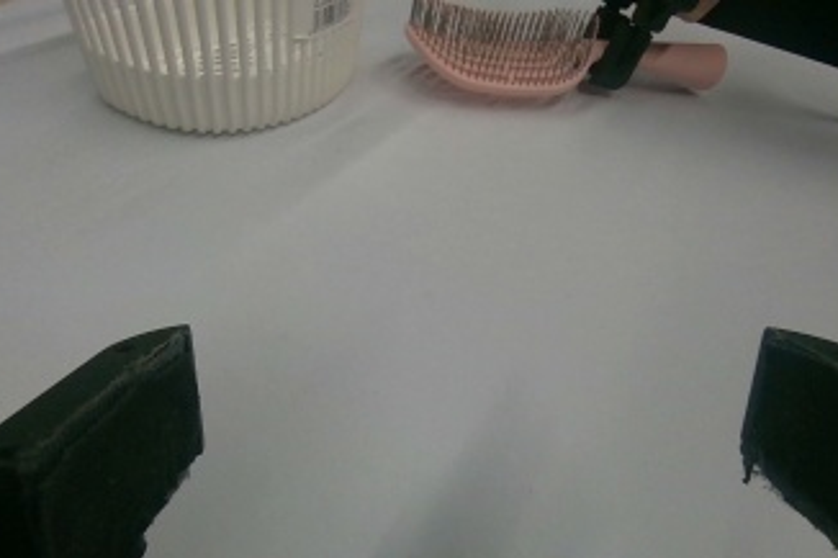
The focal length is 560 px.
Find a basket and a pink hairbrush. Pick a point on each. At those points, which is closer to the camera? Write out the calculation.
Basket: at (204, 65), depth ≈ 25.7 cm
Pink hairbrush: at (523, 55), depth ≈ 36.0 cm
Compare the depths: 25.7 < 36.0
Closer to the camera: basket
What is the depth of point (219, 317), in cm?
20.7
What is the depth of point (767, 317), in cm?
24.9
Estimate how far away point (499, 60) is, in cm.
35.4
